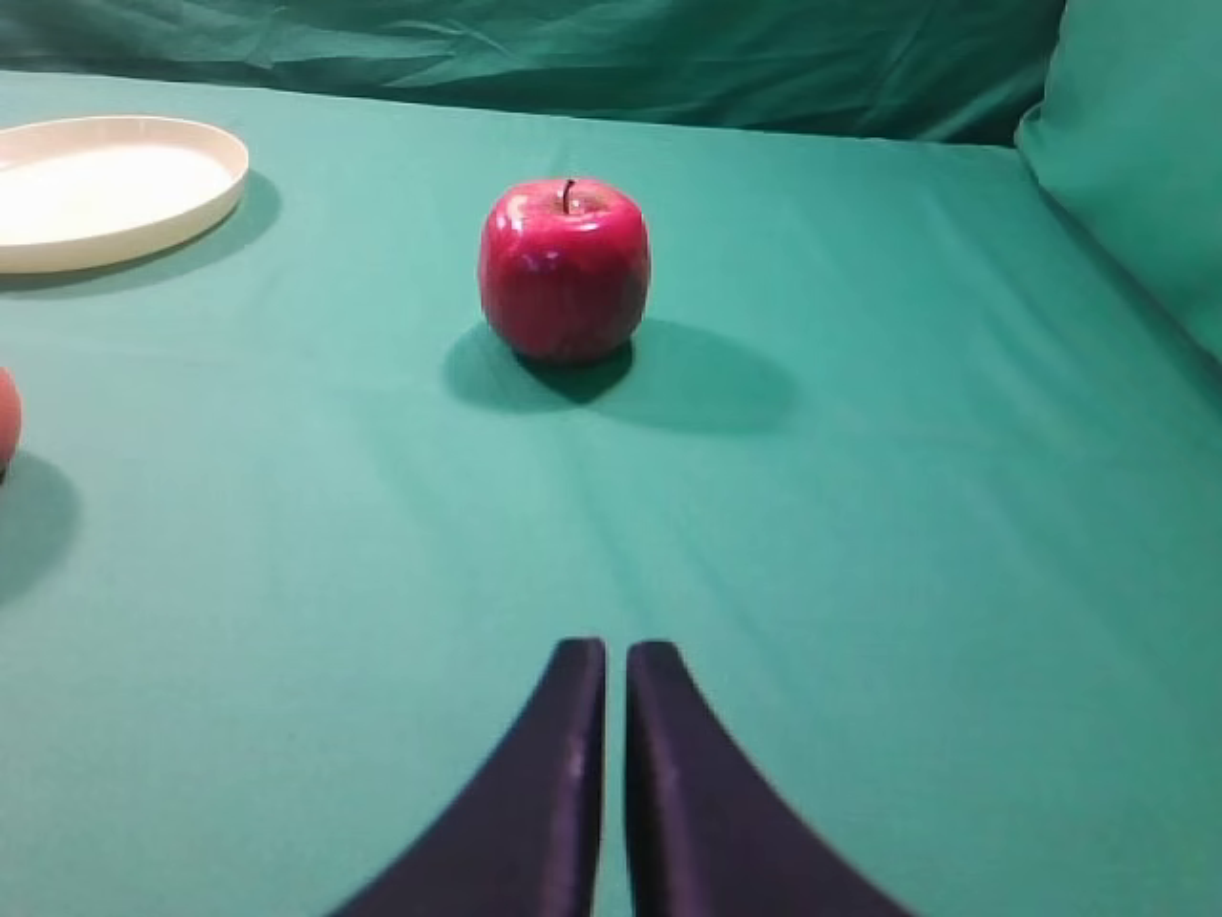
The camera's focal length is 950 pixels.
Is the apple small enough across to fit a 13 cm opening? yes
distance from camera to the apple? 37.6 cm
